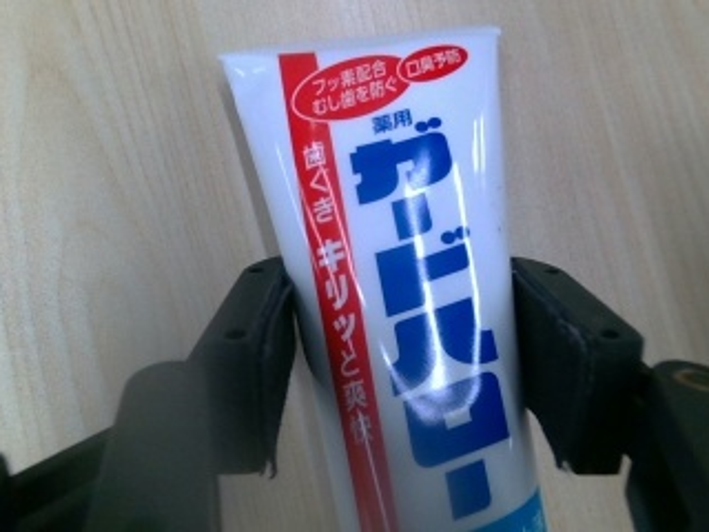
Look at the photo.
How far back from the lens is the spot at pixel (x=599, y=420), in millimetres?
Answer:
It's about 70 millimetres away.
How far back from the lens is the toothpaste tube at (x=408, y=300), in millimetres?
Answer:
It's about 81 millimetres away.
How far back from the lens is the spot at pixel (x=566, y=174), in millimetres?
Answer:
It's about 120 millimetres away.
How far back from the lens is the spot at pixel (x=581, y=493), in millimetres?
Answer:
It's about 120 millimetres away.
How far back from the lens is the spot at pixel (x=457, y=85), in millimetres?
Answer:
It's about 83 millimetres away.
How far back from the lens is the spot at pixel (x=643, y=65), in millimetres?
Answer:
It's about 122 millimetres away.
